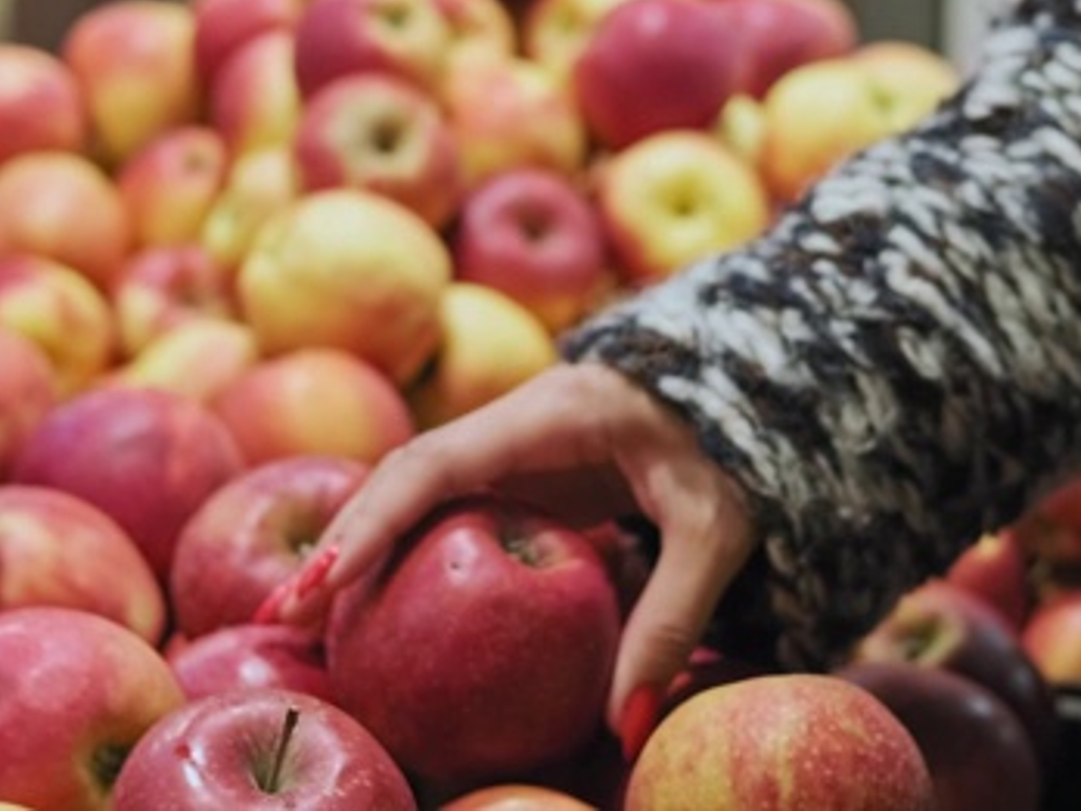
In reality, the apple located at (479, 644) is 7.8 cm wide.
